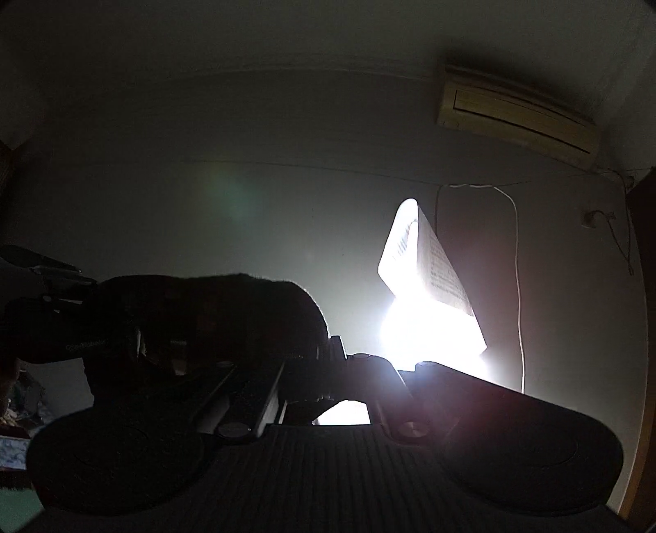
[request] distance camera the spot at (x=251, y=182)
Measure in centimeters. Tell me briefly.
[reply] Its depth is about 97.6 centimetres.
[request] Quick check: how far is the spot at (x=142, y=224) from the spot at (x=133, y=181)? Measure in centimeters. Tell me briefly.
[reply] Roughly 24.3 centimetres.
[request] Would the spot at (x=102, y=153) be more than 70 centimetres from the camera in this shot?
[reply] Yep
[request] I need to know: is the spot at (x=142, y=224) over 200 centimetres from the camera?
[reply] Nope
